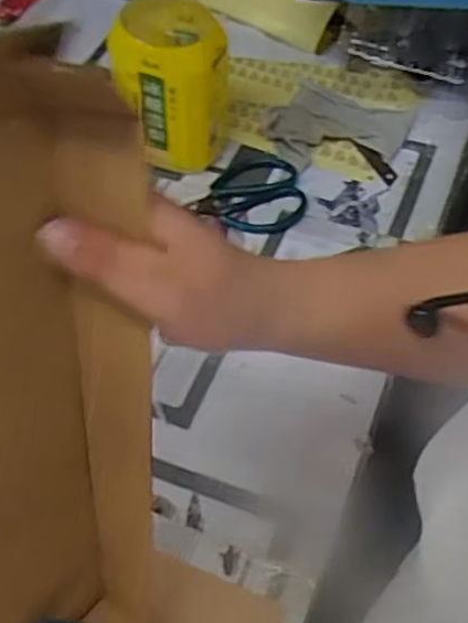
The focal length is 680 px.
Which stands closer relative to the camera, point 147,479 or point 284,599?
point 147,479

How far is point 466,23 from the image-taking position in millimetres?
648

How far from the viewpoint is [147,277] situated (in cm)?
24.1

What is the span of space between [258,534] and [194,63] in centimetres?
37.9

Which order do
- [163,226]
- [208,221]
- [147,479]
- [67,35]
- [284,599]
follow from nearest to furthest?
[163,226] < [147,479] < [284,599] < [208,221] < [67,35]

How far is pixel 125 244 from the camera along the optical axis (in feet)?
0.800

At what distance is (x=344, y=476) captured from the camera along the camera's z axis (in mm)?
485

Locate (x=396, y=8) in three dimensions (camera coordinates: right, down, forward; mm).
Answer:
(155, -288, 638)

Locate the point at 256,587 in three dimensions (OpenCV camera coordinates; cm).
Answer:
(1.5, 18.4, 44.8)

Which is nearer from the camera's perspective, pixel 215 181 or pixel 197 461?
pixel 197 461

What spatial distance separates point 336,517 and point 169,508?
0.118 meters

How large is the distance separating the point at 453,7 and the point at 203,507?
1.652 ft

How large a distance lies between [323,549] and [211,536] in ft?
0.257

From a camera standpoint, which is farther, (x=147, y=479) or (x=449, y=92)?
(x=449, y=92)

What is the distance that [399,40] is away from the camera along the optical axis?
2.254ft

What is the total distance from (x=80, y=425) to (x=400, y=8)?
0.526 metres

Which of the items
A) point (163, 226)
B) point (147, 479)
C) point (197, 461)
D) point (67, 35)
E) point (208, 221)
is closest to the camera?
point (163, 226)

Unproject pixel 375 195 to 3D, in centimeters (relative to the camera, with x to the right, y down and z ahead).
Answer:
(13.7, -11.2, 65.0)

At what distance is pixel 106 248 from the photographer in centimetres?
24.2

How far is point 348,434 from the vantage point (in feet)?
1.636

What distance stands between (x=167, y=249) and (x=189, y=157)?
44.0 cm

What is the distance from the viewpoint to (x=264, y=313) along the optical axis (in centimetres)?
26.2

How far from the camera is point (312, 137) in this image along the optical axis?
0.685 meters
